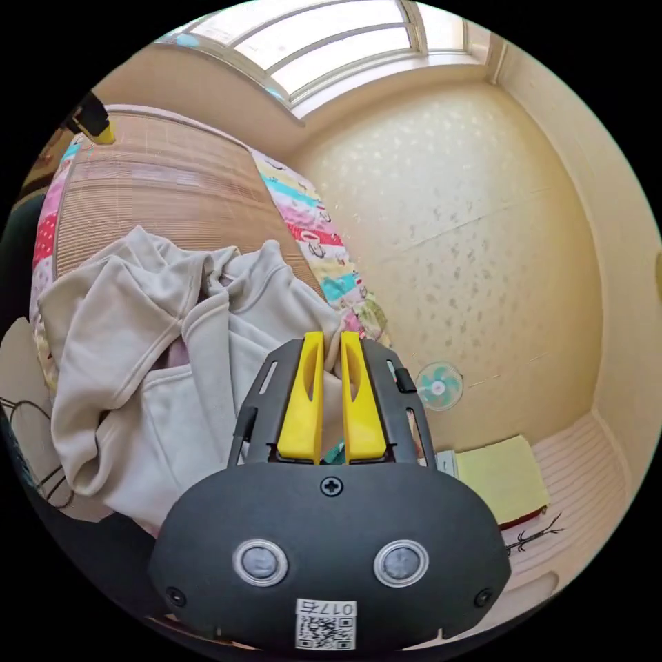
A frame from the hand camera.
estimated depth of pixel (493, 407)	170cm.
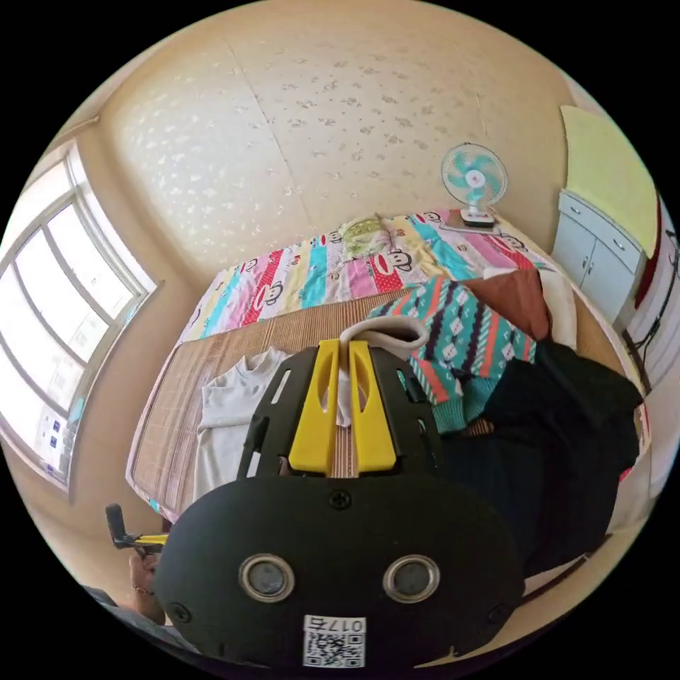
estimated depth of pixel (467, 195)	98cm.
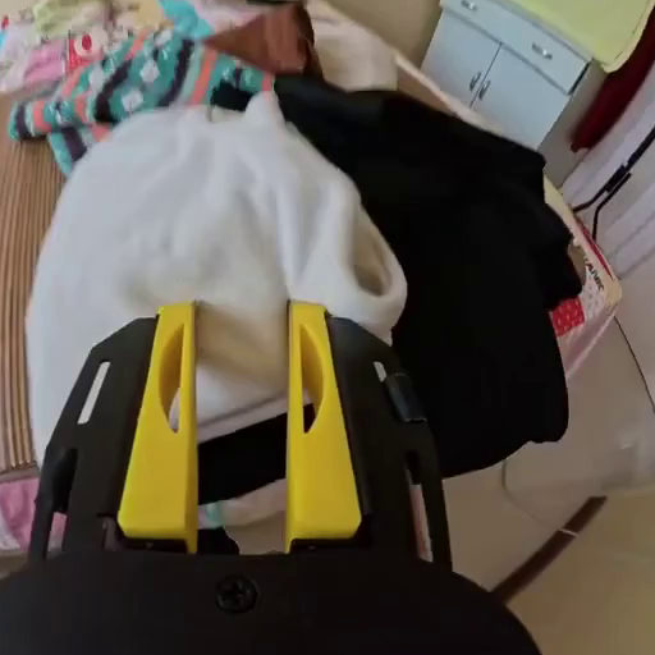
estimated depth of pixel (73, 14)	74cm.
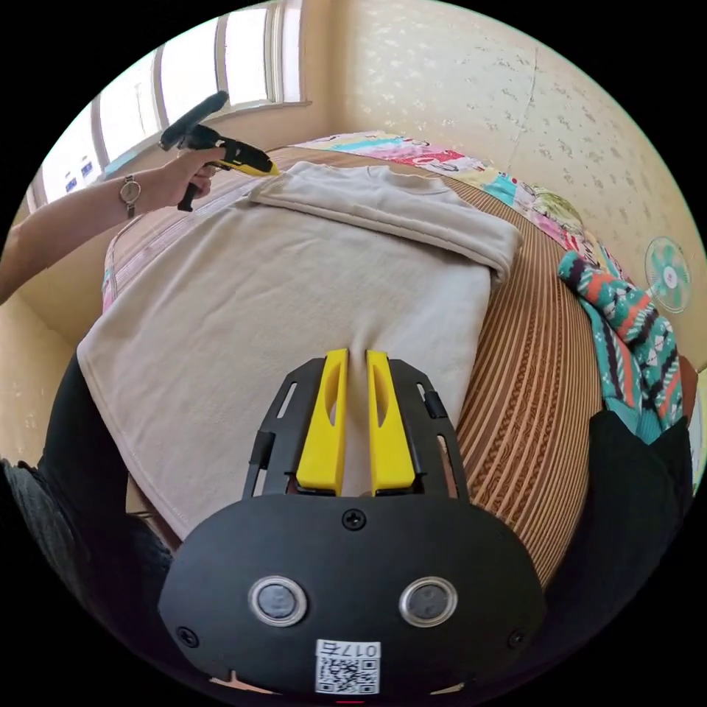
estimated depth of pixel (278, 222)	29cm.
